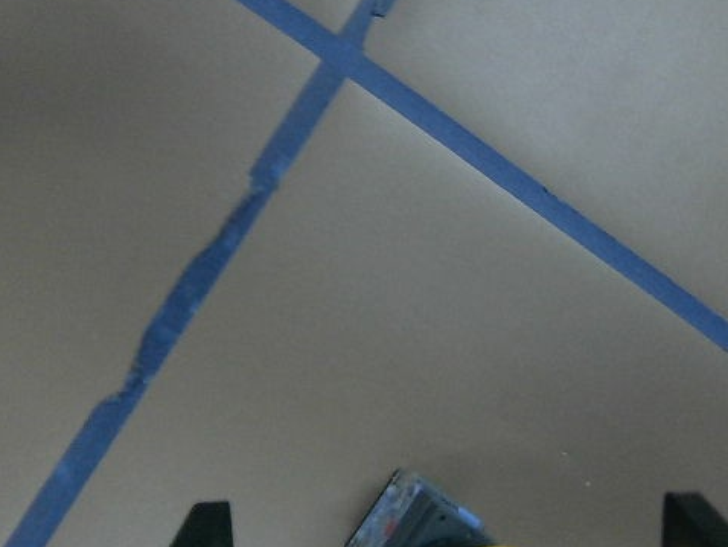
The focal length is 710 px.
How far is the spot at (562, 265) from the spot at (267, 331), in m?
My estimate is 0.110 metres.
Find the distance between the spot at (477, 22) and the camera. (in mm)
Depth: 250 millimetres.
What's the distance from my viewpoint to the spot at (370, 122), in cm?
Its depth is about 24.0 centimetres.
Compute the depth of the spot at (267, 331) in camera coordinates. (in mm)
That's 231 millimetres.
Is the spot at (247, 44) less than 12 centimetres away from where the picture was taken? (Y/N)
N
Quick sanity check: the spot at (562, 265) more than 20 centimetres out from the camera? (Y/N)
Y
